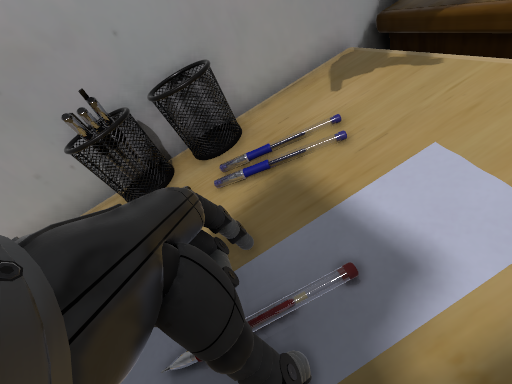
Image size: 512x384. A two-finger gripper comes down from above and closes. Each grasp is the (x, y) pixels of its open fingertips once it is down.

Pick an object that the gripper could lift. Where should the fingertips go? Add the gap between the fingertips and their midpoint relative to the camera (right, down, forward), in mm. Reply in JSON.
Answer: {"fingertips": [[236, 187], [241, 168]], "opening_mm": 32, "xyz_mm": [-19, -16, 277]}

